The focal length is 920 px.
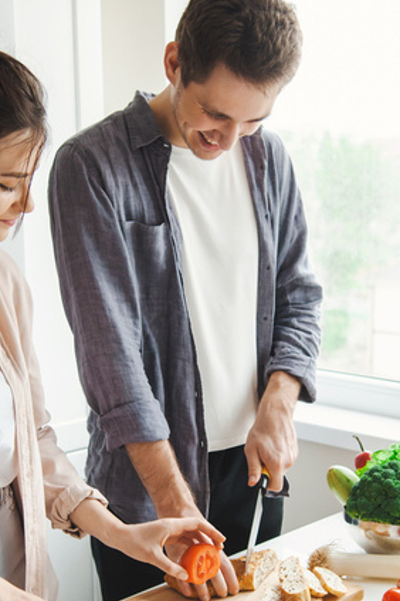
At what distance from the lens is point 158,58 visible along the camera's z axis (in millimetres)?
2974

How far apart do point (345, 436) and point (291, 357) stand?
2.19 ft

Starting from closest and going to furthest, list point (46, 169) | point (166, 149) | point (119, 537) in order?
point (119, 537) → point (166, 149) → point (46, 169)

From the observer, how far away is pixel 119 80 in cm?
293

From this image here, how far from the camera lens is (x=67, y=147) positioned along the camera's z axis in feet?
5.98

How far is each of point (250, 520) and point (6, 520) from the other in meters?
0.65

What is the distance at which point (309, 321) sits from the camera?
209cm

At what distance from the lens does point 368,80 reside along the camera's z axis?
281 centimetres

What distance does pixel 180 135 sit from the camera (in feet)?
6.21

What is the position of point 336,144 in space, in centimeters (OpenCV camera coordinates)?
(42, -48, 291)

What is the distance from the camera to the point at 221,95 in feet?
5.50

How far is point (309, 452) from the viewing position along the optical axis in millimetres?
2691

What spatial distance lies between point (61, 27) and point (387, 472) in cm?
161

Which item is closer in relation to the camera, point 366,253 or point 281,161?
point 281,161

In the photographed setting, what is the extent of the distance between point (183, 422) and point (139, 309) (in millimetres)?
256

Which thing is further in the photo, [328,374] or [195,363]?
[328,374]

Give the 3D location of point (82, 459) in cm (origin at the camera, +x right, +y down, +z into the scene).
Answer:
(-36, 48, 276)

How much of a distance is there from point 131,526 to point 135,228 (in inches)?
23.5

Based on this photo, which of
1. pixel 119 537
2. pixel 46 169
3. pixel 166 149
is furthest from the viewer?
pixel 46 169

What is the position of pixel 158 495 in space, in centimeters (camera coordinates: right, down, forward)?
(-8, 36, 168)

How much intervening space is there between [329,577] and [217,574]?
0.21 metres

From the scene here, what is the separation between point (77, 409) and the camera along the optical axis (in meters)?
2.76
